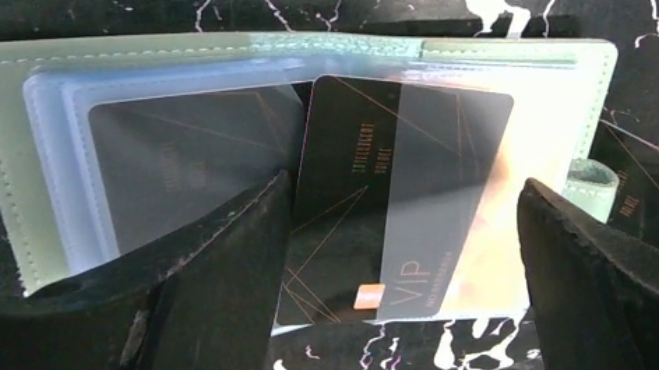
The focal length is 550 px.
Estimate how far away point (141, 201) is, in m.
0.135
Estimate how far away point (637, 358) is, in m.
0.071
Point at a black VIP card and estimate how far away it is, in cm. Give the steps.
Position in the image: (175, 155)
Edges: (102, 181), (302, 134)
Size in pixels = √((302 - 102)² + (181 - 134)²) = 205 px
Real size ≈ 4.8 cm
Distance from the camera = focal length × real size / size in pixels = 550 × 4.8 / 205 = 12.9 cm
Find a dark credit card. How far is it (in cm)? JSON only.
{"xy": [395, 152], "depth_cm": 14.7}
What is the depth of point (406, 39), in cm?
14.3
